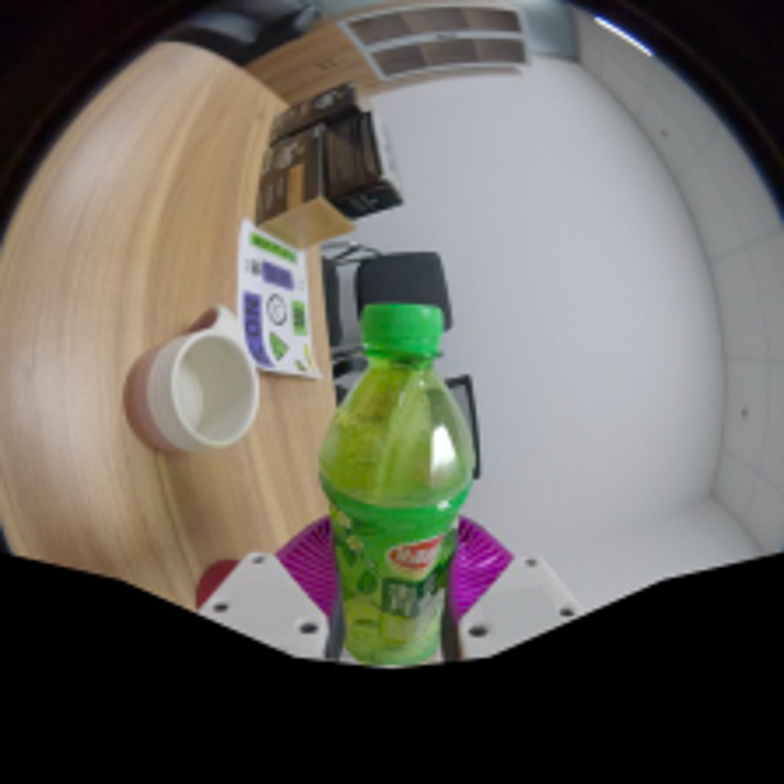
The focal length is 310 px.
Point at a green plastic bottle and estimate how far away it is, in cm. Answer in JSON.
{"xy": [397, 491], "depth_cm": 8.6}
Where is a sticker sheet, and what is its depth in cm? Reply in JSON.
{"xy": [281, 299], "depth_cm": 34.8}
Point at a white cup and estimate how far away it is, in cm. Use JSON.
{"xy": [197, 383], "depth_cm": 20.7}
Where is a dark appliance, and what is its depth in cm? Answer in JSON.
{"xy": [344, 148], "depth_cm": 26.5}
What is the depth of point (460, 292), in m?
1.40
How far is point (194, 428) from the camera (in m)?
0.20
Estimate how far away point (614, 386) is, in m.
1.22
